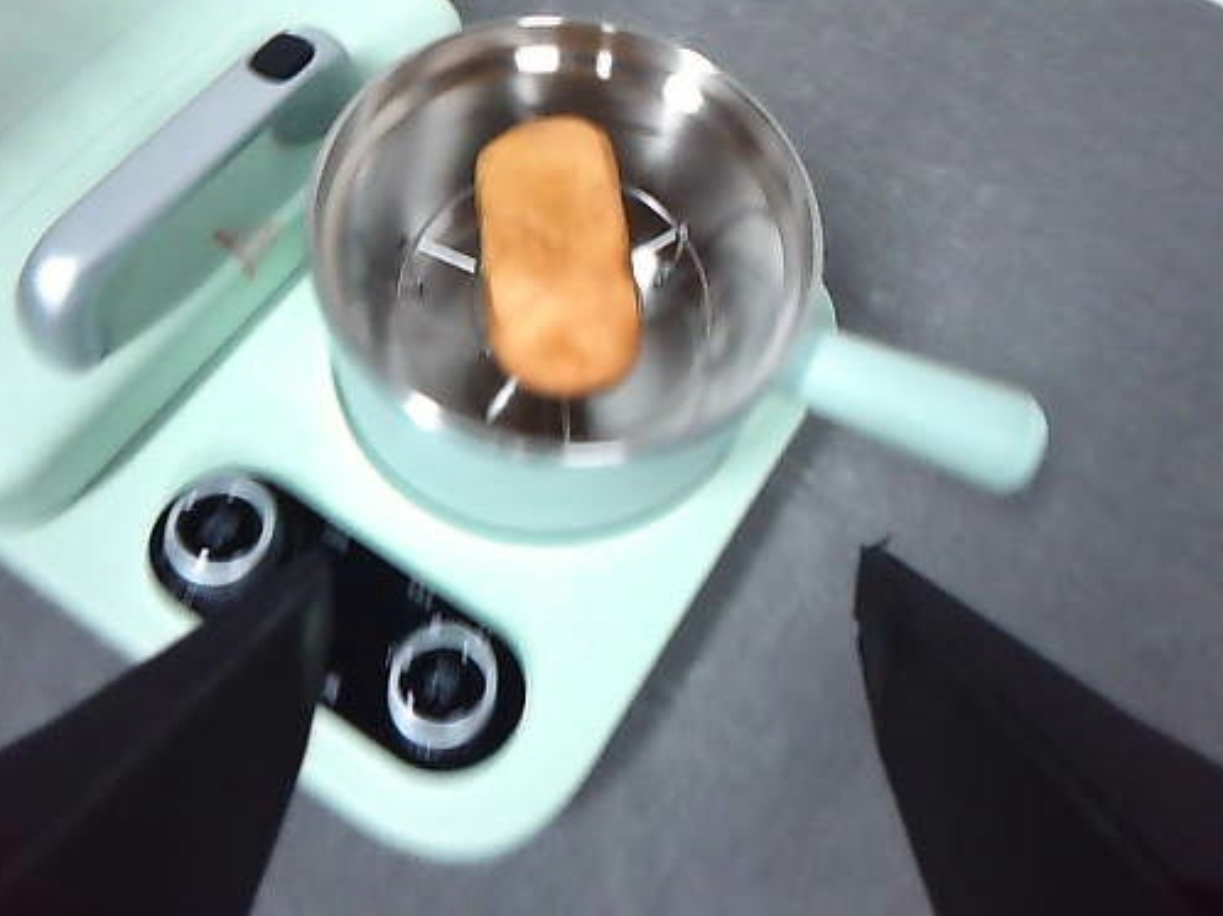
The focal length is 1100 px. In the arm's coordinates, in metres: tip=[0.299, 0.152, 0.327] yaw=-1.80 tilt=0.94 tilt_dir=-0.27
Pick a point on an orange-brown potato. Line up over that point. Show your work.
Orange-brown potato: at (563, 313)
Spot straight below the gripper: (532, 882)
Gap right in the picture ≈ 0.000 m
Gap up in the picture ≈ 0.136 m
Picture right, in the arm's axes = (cos(yaw), sin(yaw)) = (cos(-1.80), sin(-1.80)) = (-0.227, -0.974)
Picture up, in the arm's axes = (-sin(yaw), cos(yaw)) = (0.974, -0.227)
Move = gap right × picture right + gap up × picture up = 0.000 × (-0.227, -0.974) + 0.136 × (0.974, -0.227) = (0.132, -0.031) m
Goal = tip + move = (0.299, 0.152) + (0.132, -0.031) = (0.431, 0.121) m
Length of the move = √(0.132² + (-0.031)²) = 0.136 m
Lined up before moving (within 0.02 m)? 0.136 ≥ 0.02, so no
